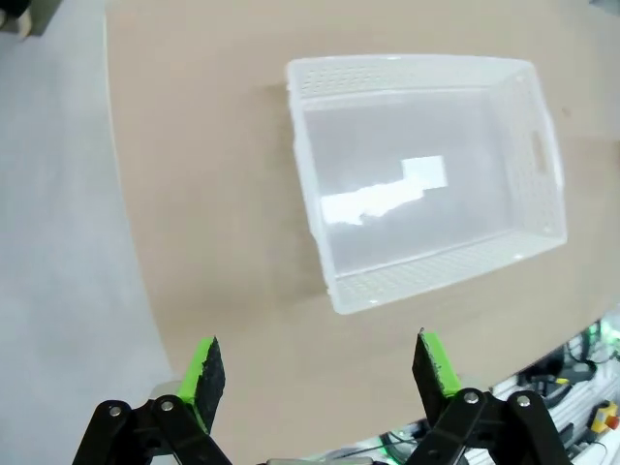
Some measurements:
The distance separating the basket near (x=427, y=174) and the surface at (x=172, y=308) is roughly 30.3 cm.
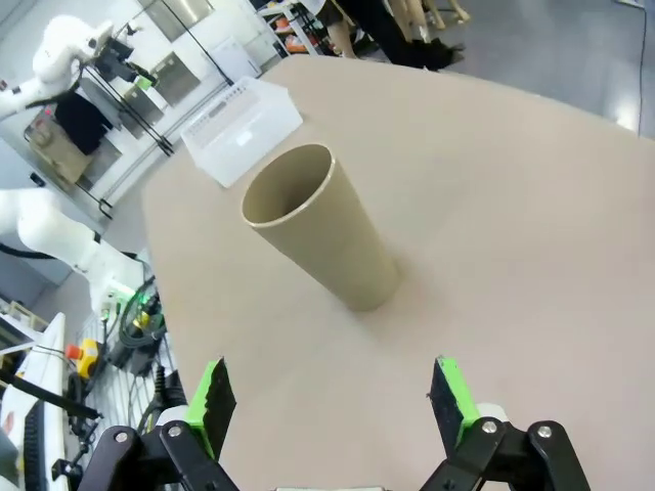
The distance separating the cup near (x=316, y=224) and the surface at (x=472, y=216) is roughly 19.1 cm.
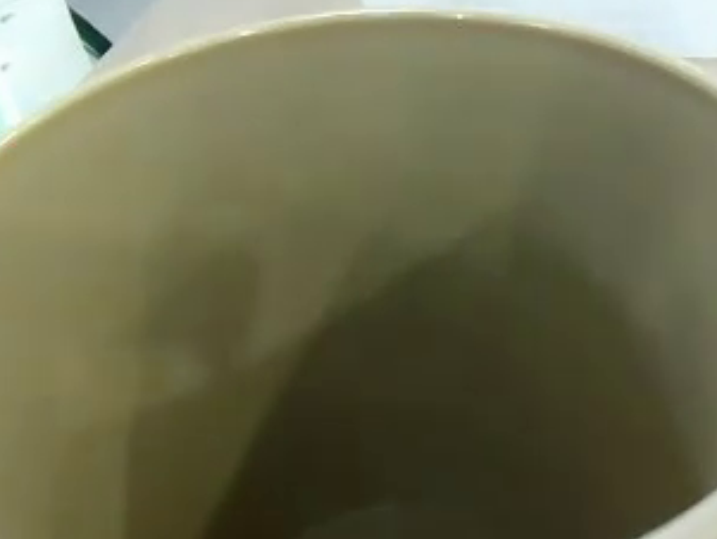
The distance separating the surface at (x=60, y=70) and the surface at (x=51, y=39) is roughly 3.2 cm.
